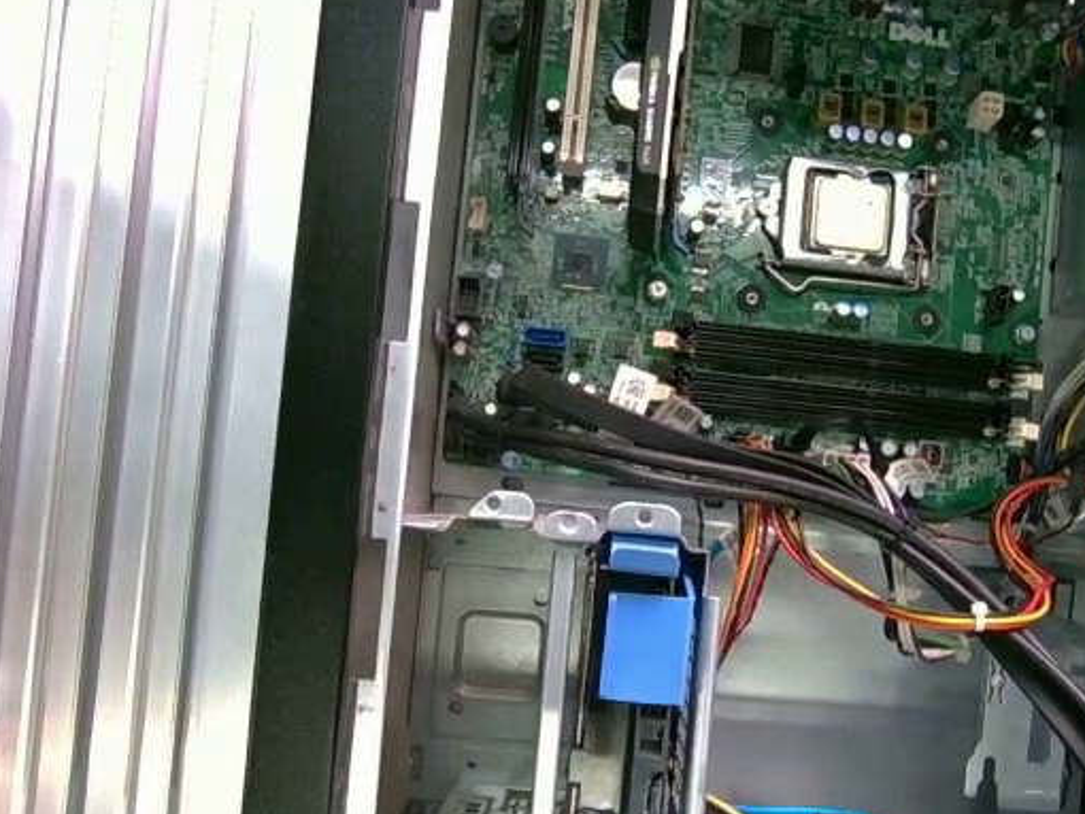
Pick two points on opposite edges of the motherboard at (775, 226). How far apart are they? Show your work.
Actual size ≈ 24.6 cm
Endpoints: (464, 193), (1048, 255)
Size in pixels = √((1048 − 464)² + (255 − 193)²) = 587 px
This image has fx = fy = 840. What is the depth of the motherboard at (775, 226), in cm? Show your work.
Depth = focal length × actual size ÷ size in pixels = 840 × 24.6 ÷ 587 = 35.2 cm
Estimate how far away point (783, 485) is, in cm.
28.0
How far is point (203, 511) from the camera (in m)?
0.346
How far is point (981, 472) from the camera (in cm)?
35.5
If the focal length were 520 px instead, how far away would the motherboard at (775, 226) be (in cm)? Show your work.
Depth = focal length × actual size ÷ size in pixels = 520 × 24.6 ÷ 587 = 21.8 cm
